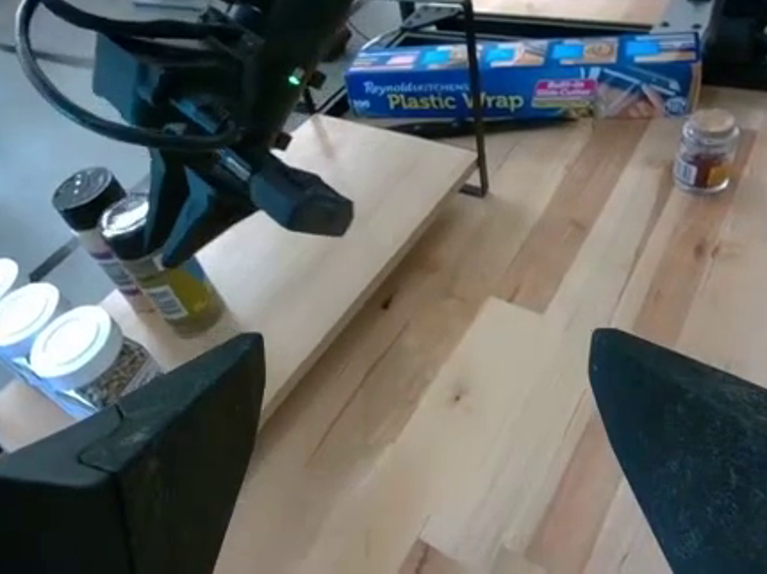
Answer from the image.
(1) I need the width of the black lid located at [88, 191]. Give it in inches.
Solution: 1.7 inches
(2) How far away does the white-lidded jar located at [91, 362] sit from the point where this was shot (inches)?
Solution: 11.4 inches
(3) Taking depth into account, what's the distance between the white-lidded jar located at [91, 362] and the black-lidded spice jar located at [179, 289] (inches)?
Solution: 4.4 inches
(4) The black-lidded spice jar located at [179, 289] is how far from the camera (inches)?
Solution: 15.5 inches
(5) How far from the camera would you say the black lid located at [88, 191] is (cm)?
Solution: 38.7 centimeters
